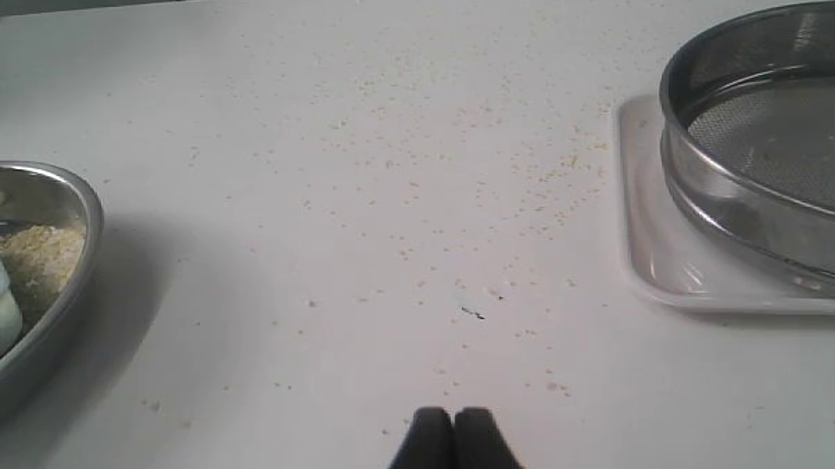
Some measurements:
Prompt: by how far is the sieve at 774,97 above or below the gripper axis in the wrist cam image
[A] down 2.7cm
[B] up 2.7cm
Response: [B]

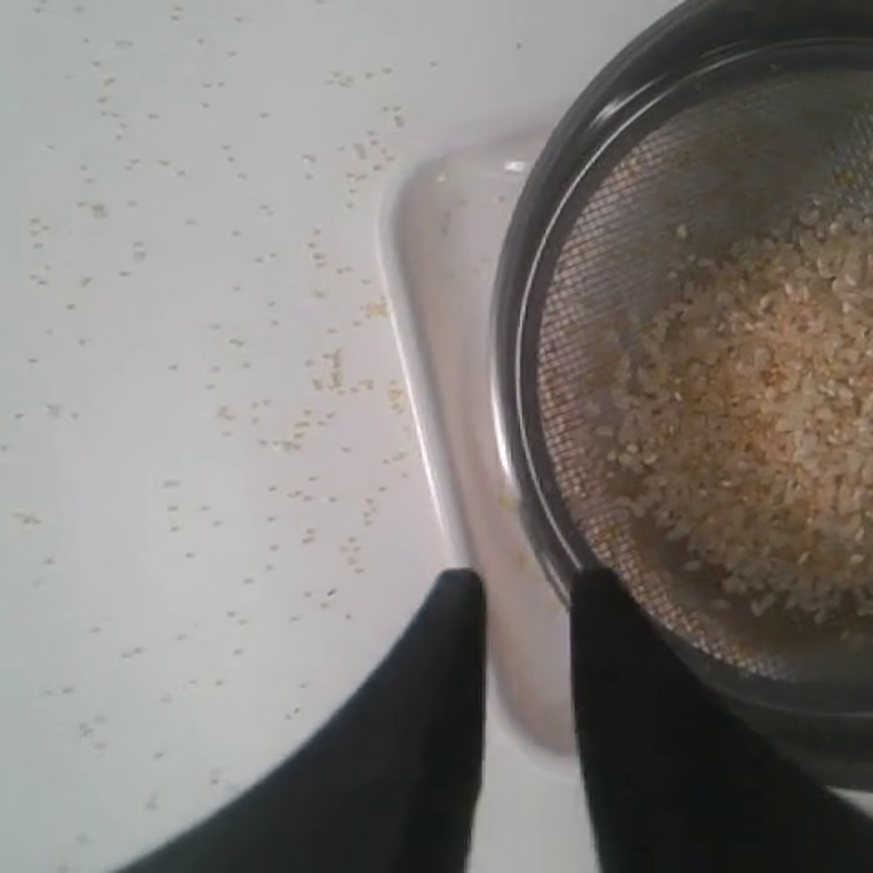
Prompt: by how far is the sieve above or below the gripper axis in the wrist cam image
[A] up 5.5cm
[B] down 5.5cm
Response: [A]

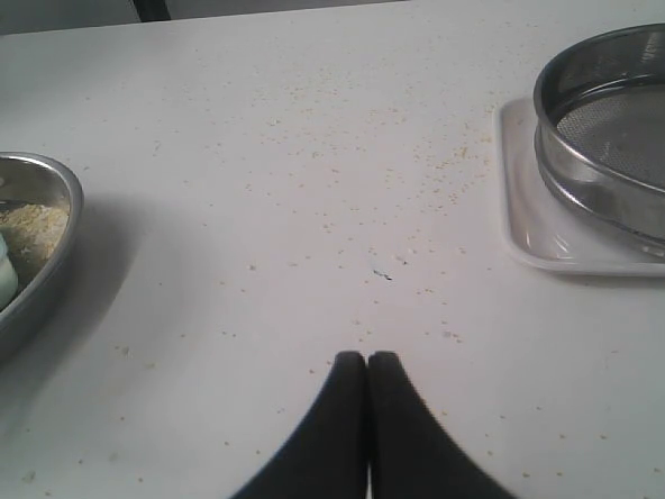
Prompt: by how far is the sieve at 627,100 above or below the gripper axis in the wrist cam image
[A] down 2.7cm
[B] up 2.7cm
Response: [B]

